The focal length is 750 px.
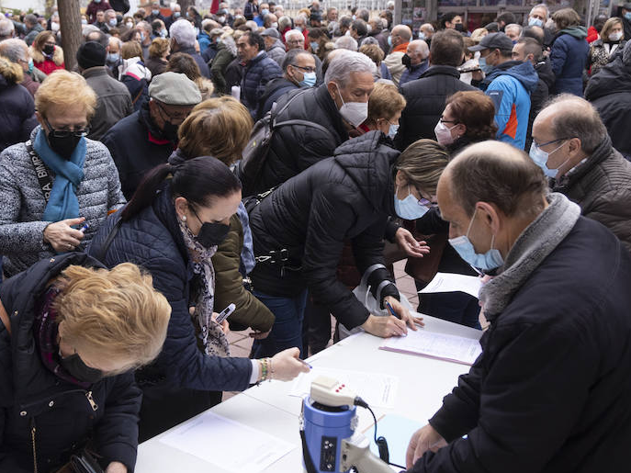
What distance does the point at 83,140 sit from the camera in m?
3.09

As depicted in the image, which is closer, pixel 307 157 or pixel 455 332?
pixel 455 332

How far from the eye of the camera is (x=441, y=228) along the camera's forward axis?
3716 mm

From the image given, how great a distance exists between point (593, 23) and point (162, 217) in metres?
13.2

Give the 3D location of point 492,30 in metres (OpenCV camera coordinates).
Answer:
(2.37, -2.80, 10.54)

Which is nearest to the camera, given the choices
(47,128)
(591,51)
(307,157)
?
(47,128)

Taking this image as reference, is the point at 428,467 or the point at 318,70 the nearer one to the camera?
the point at 428,467

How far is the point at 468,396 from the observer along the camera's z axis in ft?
6.74

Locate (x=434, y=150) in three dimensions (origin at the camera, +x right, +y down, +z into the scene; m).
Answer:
(0.47, -0.35, 3.08)

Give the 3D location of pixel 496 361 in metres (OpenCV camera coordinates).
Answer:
(0.38, 0.27, 1.68)

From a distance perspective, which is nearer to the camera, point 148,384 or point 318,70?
point 148,384

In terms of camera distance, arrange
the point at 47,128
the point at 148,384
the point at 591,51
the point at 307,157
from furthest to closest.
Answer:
the point at 591,51 → the point at 307,157 → the point at 47,128 → the point at 148,384

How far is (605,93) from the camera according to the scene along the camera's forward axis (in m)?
4.43

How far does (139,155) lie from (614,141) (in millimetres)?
2532

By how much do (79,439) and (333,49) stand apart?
21.5ft

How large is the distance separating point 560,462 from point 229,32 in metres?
9.02

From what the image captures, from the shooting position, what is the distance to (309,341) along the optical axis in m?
3.81

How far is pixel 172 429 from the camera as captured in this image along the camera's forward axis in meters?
2.29

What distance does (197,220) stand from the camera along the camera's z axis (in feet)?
7.56

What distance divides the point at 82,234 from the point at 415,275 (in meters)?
1.80

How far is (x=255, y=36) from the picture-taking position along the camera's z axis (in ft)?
25.5

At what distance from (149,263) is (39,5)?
50602 millimetres

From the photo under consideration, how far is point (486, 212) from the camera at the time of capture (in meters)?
1.79
